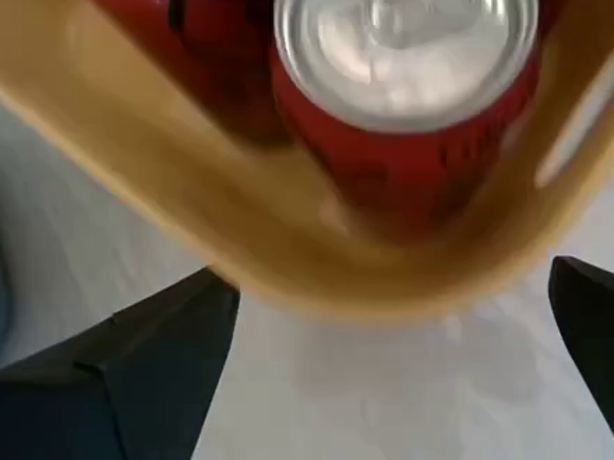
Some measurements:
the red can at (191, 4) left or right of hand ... Left.
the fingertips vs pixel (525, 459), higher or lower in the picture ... Higher.
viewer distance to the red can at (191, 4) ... 5 inches.
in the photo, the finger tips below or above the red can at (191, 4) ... Below.
